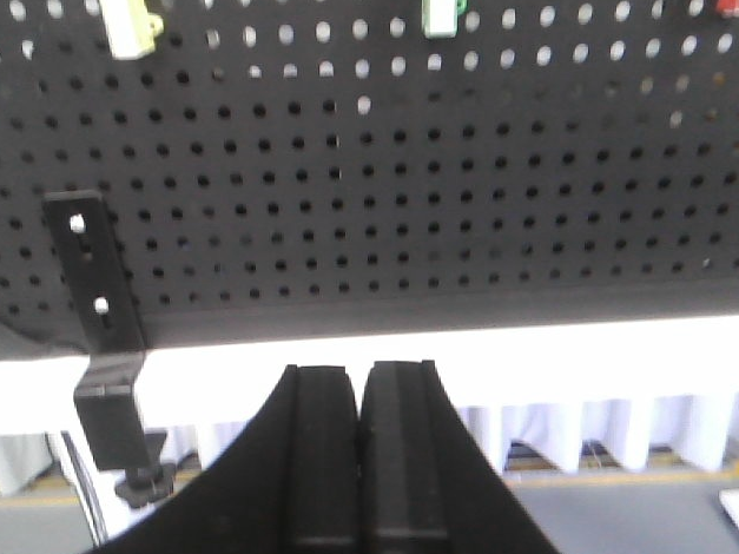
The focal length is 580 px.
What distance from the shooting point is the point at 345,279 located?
30.7cm

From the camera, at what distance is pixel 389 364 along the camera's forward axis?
10.8cm

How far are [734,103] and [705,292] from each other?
0.101 meters

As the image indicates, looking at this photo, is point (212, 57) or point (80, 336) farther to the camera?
point (80, 336)

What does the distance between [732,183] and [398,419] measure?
0.271m

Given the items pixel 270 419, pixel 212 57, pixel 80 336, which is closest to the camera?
pixel 270 419

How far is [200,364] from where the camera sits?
318 mm

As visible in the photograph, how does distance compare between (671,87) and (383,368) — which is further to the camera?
(671,87)

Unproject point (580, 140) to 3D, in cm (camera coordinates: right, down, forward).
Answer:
(9.9, -6.4, 27.5)

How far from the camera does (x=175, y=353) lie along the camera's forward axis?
323 millimetres

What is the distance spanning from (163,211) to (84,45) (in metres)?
0.080

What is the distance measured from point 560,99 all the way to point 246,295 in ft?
0.600

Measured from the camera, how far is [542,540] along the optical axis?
0.224 feet

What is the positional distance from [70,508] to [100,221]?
127.7 centimetres

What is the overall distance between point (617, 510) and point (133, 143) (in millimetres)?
1290

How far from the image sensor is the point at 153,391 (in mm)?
307

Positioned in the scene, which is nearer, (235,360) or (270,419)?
(270,419)

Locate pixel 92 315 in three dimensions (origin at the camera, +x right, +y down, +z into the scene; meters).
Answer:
(-0.146, 0.020, 0.307)

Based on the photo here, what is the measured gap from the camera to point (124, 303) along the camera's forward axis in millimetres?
305

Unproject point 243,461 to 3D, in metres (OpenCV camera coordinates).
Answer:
(-0.017, 0.025, 0.079)

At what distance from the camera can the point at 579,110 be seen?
0.268 meters

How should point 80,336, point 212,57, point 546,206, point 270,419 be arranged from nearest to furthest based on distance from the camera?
point 270,419 → point 212,57 → point 546,206 → point 80,336

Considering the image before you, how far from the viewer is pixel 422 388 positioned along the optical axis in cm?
10.1
